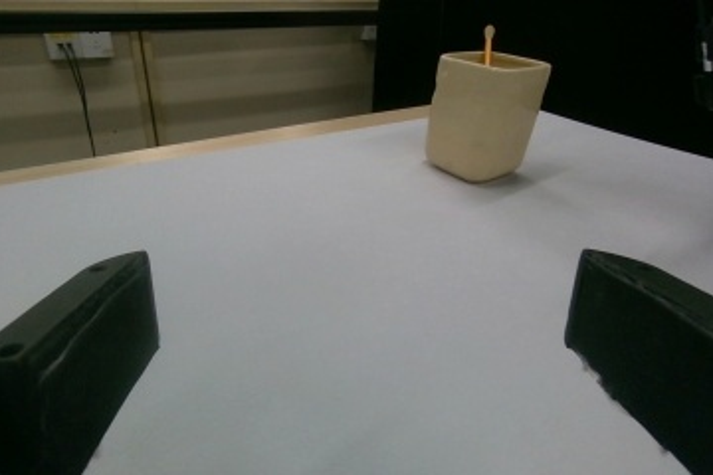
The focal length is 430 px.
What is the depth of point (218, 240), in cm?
31.9
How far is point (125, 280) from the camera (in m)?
0.076
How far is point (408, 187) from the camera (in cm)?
41.5
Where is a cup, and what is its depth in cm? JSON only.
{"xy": [488, 117], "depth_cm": 38.6}
